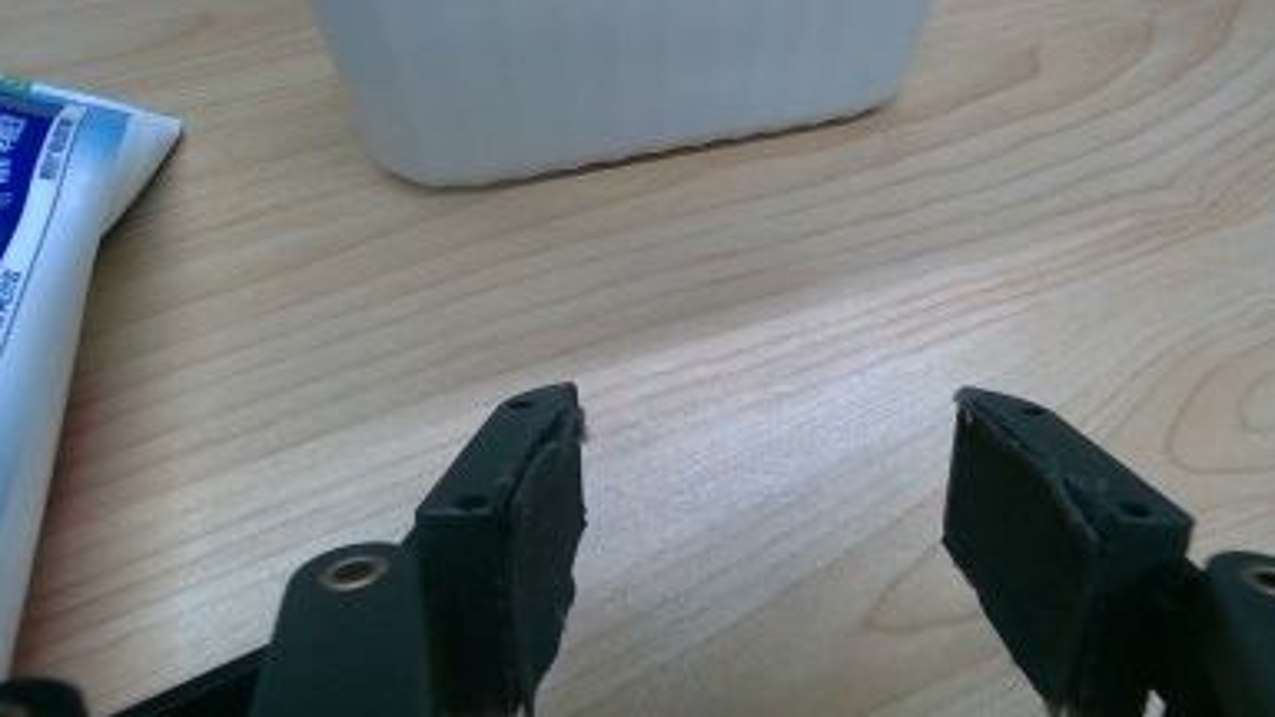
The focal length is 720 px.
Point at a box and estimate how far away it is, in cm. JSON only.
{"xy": [629, 74], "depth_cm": 15.6}
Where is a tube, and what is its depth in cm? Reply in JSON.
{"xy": [48, 300], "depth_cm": 11.7}
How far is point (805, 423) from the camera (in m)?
0.14
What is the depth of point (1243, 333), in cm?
16.8
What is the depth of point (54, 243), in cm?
12.2
